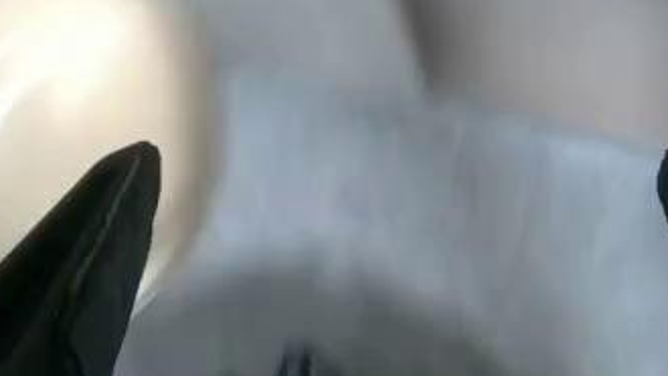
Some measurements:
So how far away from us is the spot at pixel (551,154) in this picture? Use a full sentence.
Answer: From the look of it, the spot at pixel (551,154) is 28.7 in from the camera.
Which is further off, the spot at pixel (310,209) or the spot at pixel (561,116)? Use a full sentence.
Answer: Of the pair the spot at pixel (310,209) and the spot at pixel (561,116), the one farther out is the spot at pixel (310,209).
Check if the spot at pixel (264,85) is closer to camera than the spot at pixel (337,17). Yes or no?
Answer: no
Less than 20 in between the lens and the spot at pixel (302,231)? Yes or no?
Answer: no
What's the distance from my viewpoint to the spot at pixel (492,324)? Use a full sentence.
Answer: The distance between the camera and the spot at pixel (492,324) comes out to 28.0 in.
